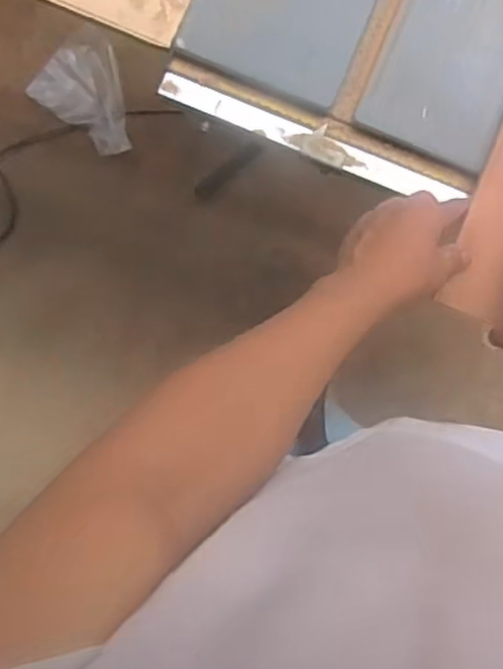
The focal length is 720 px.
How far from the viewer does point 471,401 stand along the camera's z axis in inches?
55.78

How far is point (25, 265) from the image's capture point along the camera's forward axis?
1.536m

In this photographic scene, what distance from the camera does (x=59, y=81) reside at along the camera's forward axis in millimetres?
1526

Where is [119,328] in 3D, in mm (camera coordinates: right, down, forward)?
(-256, -24, 1524)

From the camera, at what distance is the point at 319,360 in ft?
1.625

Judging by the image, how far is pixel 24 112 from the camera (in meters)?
1.531

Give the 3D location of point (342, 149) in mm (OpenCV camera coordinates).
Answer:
(85, -170, 631)

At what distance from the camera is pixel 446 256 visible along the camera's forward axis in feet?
1.843

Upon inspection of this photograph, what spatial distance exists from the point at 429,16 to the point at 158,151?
3.110 ft

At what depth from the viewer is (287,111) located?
2.085 ft

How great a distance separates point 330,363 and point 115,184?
3.659ft

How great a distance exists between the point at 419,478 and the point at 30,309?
4.173ft

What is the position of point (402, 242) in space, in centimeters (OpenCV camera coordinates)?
(11.9, -7.3, 53.9)

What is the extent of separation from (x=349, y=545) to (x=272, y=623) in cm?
6.6

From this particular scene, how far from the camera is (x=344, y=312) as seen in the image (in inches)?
19.93

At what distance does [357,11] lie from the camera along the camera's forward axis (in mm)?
619

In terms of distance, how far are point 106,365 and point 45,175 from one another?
0.409 m
